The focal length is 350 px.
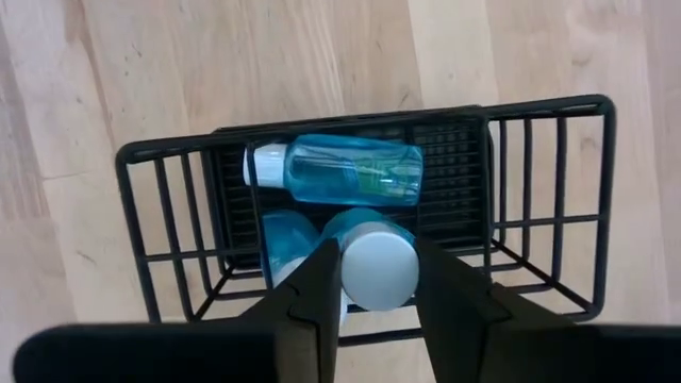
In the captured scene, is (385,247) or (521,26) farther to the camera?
(521,26)

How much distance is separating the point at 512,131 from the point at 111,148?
0.797 ft

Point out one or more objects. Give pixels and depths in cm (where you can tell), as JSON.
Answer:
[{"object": "blue bottle", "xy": [375, 266], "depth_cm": 9.2}, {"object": "wire cup", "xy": [160, 229]}]

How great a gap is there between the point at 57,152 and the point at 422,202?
22.0cm

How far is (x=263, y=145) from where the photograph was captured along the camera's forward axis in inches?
6.92

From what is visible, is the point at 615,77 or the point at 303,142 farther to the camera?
the point at 615,77

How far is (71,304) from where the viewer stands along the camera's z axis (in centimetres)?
21.2

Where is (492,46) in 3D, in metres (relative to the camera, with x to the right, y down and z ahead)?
(0.090, -0.088, 0.204)

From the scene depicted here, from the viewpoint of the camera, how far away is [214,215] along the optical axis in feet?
0.617

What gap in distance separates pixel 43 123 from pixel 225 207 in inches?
4.92

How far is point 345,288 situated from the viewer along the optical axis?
0.303ft

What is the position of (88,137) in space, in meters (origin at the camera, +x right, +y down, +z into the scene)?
(-0.152, -0.033, 0.204)

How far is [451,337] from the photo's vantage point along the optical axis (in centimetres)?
7.3

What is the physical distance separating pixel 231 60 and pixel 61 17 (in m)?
0.102

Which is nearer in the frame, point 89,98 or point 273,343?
point 273,343

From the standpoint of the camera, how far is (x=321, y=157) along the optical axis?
0.173 meters

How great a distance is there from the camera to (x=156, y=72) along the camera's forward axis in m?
0.202

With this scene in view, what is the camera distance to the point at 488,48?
20.4cm
